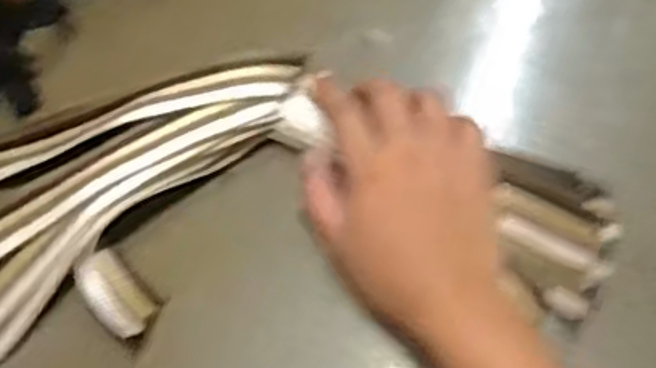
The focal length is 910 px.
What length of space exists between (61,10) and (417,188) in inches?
9.36

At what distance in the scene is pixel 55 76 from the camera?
0.512 metres

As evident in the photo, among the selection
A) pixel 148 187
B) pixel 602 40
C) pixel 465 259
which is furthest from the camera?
pixel 602 40

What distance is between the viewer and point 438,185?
42.7cm

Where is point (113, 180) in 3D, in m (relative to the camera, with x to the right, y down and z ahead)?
(-0.104, -0.001, 0.455)

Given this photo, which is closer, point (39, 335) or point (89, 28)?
point (39, 335)

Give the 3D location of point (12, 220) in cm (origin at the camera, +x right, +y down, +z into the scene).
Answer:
(-15.2, 1.8, 45.5)

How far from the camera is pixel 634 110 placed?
49.6cm

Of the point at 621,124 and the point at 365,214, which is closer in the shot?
the point at 365,214

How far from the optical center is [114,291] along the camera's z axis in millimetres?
432

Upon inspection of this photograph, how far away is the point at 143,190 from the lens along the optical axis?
456mm

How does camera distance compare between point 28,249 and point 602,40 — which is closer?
point 28,249

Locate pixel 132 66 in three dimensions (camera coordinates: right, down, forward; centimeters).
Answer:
(-10.8, -6.5, 52.3)

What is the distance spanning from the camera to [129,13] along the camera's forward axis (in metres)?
0.538

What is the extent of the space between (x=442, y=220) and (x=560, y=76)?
0.454 feet

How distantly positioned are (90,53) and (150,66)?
33 mm

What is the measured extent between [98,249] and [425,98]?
0.574 feet

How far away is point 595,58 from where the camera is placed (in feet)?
1.674

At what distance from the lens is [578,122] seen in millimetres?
491

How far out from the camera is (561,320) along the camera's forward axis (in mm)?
426

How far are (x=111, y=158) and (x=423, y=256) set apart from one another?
166mm

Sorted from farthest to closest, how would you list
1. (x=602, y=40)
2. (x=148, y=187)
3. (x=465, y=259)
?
1. (x=602, y=40)
2. (x=148, y=187)
3. (x=465, y=259)

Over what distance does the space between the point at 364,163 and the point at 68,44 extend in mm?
195
